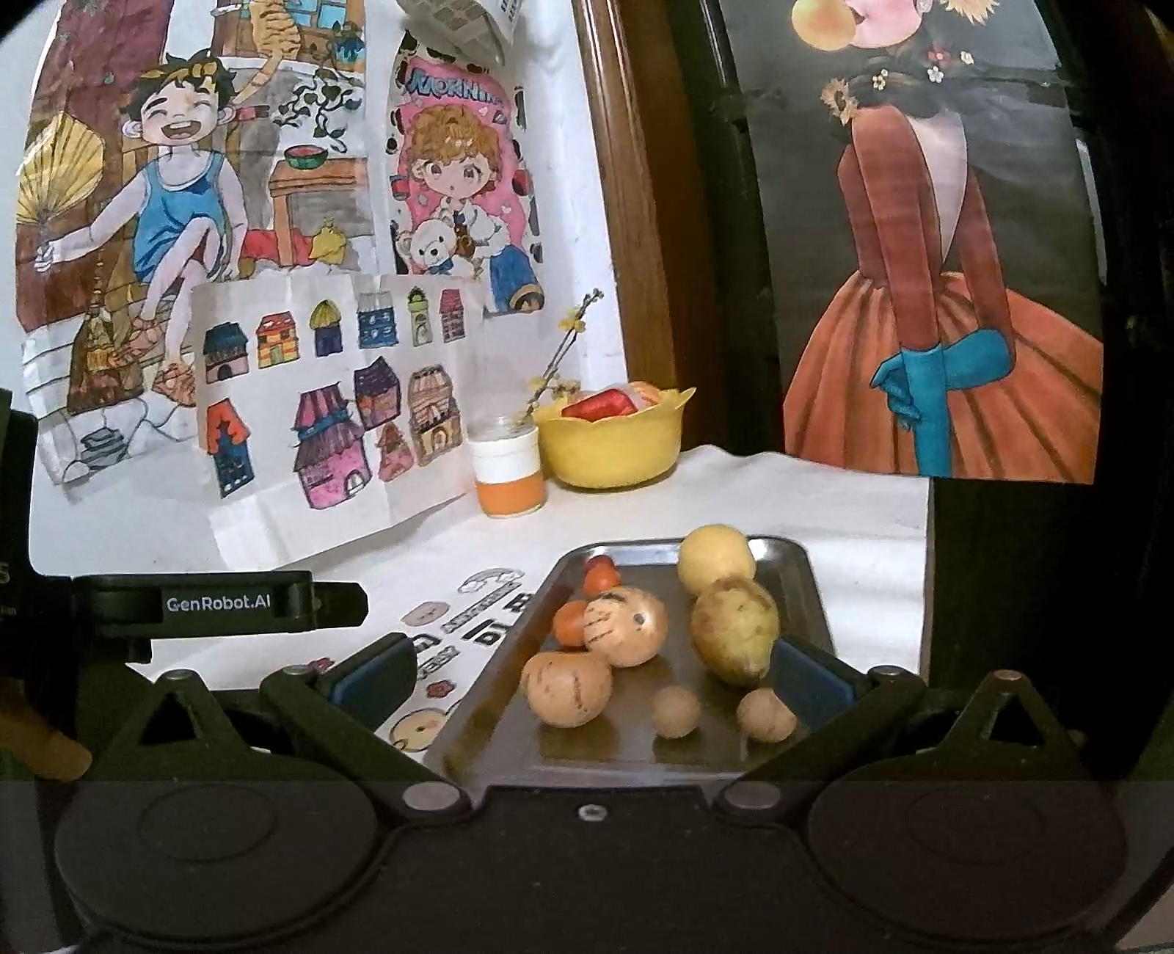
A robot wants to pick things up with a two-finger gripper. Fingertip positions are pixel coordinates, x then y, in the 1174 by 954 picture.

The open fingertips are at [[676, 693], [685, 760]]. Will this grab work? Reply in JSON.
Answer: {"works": true}

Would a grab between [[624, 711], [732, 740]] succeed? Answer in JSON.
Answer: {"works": false, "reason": "blocked"}

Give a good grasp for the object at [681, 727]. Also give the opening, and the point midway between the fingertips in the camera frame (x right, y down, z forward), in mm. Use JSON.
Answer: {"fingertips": [[630, 756], [717, 697]], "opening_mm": 62, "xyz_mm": [42, 111, 262]}

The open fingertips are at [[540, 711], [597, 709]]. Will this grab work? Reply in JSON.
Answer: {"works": false, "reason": "too_narrow"}

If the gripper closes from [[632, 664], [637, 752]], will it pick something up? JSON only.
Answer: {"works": false, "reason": "slips"}

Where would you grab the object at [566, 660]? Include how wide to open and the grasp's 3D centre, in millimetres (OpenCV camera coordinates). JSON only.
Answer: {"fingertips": [[489, 712], [652, 705]], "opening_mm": 88, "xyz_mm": [-13, 107, 276]}

